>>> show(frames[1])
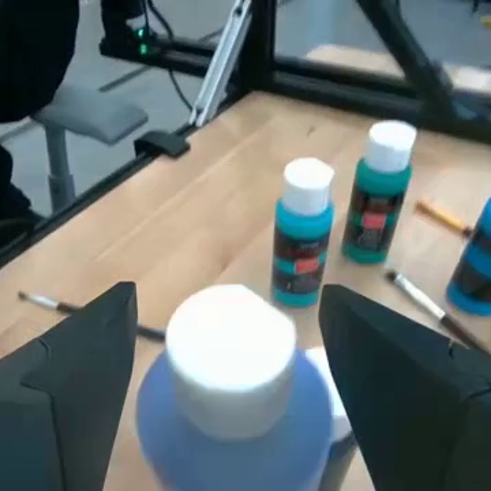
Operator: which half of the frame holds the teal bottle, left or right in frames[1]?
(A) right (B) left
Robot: A
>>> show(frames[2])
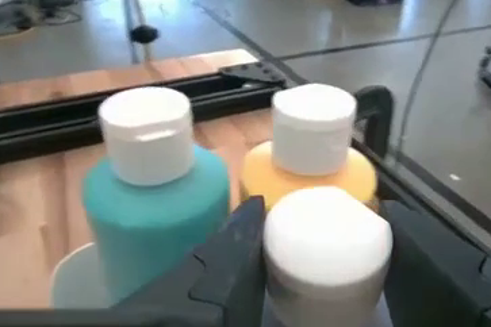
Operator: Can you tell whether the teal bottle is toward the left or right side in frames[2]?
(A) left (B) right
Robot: A
